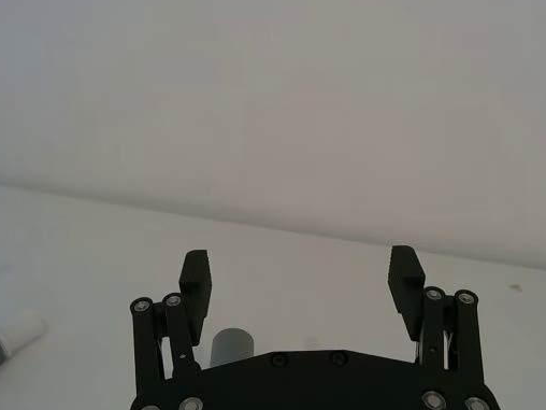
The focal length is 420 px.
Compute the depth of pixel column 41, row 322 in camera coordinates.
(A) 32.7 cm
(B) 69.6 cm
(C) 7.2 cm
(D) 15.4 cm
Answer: A
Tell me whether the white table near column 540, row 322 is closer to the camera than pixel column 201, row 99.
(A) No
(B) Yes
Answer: B
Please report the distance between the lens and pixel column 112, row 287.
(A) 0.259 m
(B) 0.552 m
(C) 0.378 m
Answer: C
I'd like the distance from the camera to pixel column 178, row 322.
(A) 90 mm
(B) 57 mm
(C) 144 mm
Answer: C
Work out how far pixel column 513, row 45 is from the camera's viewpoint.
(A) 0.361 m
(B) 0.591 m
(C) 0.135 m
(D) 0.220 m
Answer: A
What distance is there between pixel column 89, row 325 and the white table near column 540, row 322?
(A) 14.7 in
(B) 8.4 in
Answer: A
